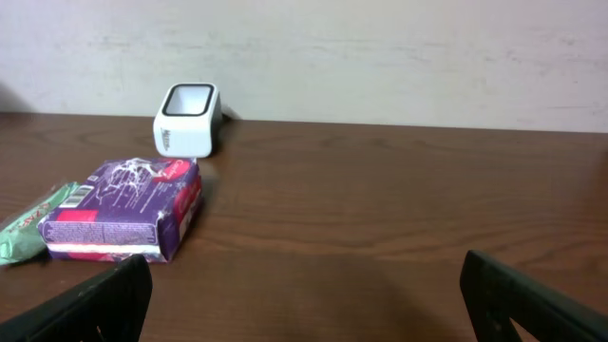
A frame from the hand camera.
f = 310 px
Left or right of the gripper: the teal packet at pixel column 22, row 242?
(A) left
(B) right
A
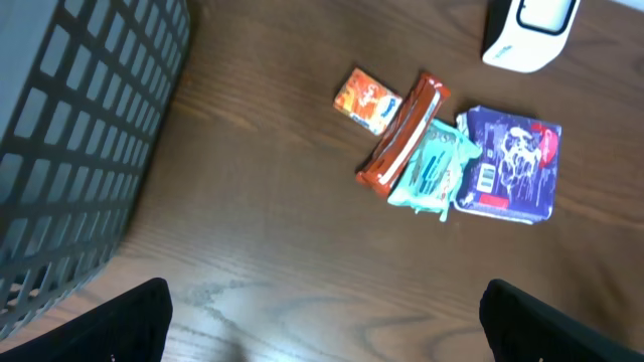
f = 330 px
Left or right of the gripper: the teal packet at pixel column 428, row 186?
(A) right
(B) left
A
